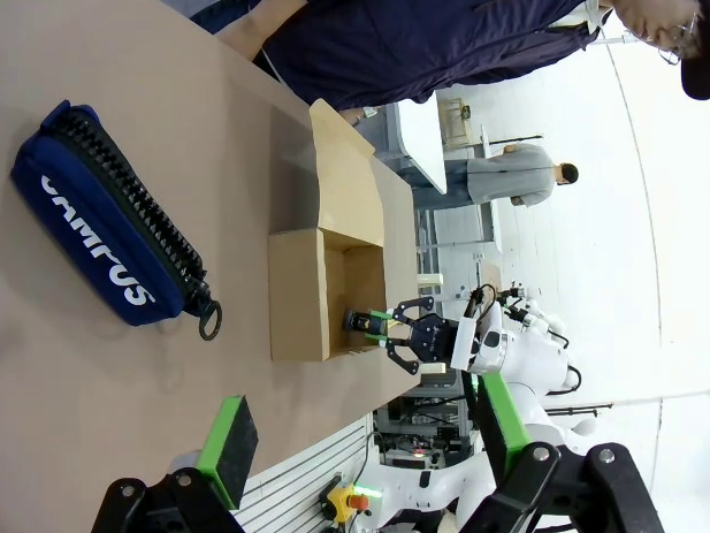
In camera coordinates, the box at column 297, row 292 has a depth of 0.56 m.
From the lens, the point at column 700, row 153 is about 3.11 m away.
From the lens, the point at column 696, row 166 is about 3.14 m away.
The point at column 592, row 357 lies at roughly 3.65 m from the camera.
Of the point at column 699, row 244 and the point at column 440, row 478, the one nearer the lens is the point at column 440, row 478.
